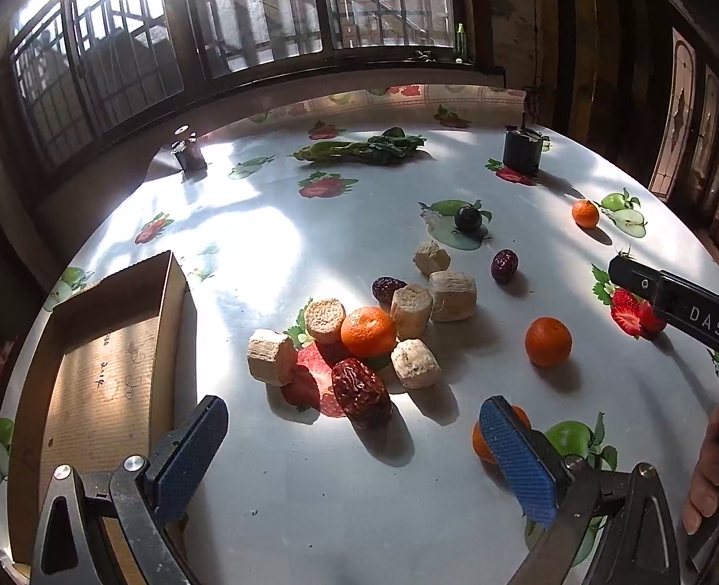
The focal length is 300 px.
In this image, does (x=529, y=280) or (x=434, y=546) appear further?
(x=529, y=280)

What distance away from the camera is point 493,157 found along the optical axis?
40.1 centimetres

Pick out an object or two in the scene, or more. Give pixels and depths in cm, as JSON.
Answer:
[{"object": "open cardboard box", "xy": [107, 367], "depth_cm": 19.0}, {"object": "small dark bottle", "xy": [187, 152], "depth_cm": 50.0}, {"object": "red date", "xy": [361, 392], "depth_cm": 14.5}, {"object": "mandarin", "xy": [368, 330], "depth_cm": 17.0}]

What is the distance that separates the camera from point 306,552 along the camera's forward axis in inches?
4.18

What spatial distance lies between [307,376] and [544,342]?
14.9cm

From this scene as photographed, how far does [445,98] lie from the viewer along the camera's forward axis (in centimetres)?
52.5

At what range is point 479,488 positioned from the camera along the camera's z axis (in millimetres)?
122

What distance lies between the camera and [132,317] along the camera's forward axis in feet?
0.76

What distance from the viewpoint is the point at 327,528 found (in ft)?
0.38

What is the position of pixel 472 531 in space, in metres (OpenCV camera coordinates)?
(0.057, 0.117, 0.106)

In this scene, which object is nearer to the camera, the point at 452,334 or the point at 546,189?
the point at 452,334

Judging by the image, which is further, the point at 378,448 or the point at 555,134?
the point at 555,134

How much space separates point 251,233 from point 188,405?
19.2 centimetres

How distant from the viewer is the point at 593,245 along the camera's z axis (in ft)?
0.80

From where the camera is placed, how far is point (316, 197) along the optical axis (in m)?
0.34

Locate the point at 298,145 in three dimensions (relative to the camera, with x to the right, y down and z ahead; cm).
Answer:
(-11.3, -27.7, 50.6)

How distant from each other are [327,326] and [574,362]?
6.72 inches

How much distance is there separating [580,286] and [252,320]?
273mm
